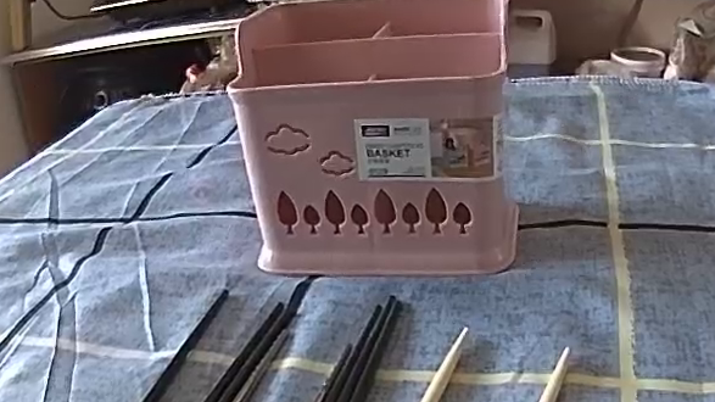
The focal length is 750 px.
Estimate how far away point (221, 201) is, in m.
0.52
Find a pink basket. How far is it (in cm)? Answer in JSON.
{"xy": [366, 104], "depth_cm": 37.2}
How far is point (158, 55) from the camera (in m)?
1.58
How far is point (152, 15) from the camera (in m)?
1.43
